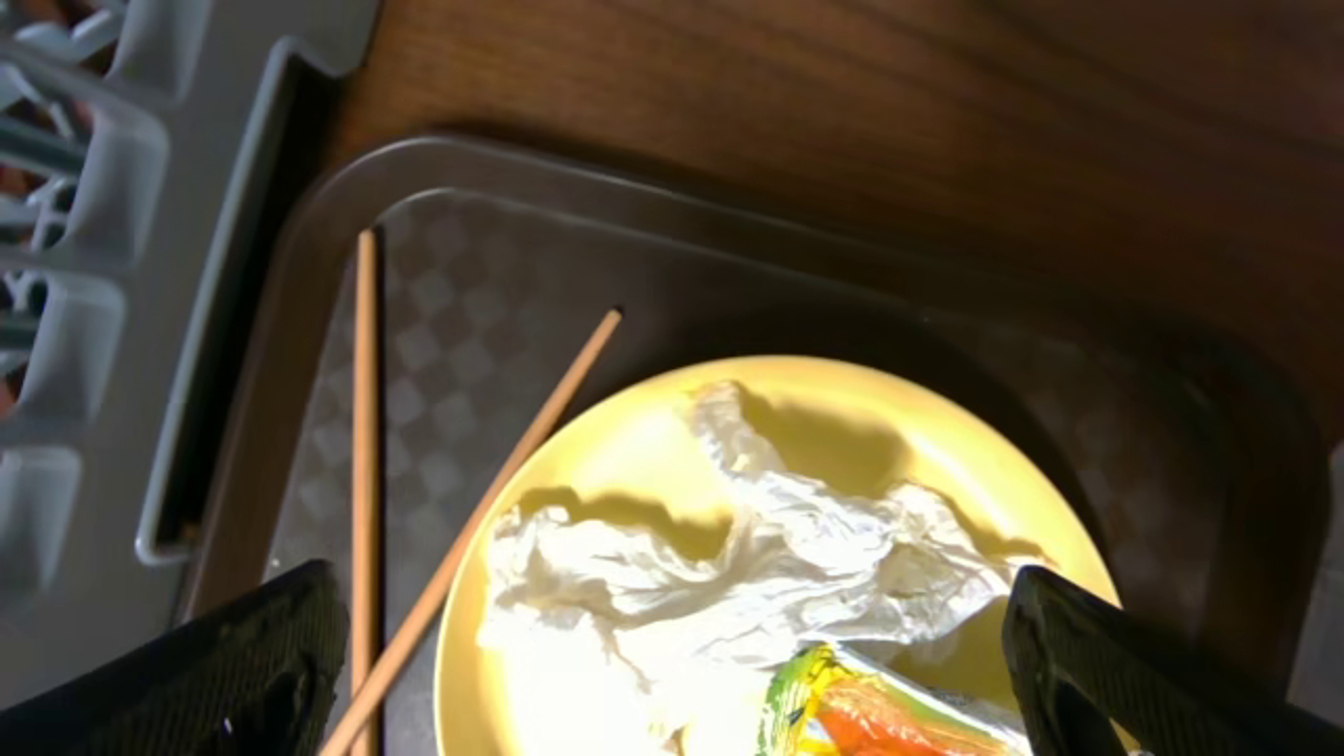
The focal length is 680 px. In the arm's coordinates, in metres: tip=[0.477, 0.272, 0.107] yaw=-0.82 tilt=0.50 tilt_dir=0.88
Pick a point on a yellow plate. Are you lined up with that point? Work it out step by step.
Yellow plate: at (866, 431)
Where the gripper would land: (691, 519)
Error right in the image ≈ 0.051 m
Error up in the image ≈ 0.025 m
Image right, in the arm's axes = (cos(yaw), sin(yaw)) = (cos(-0.82), sin(-0.82)) = (0.682, -0.731)
Image up, in the arm's axes = (-sin(yaw), cos(yaw)) = (0.731, 0.682)
Move = error right * image right + error up * image up = 0.051 * (0.682, -0.731) + 0.025 * (0.731, 0.682) = (0.053, -0.020) m
Goal = tip + move = (0.477, 0.272) + (0.053, -0.020) = (0.530, 0.252) m
Distance to move = sqrt(0.053^2 + (-0.020)^2) = 0.057 m
Lined up (within 0.02 m)? 0.057 >= 0.02, so no
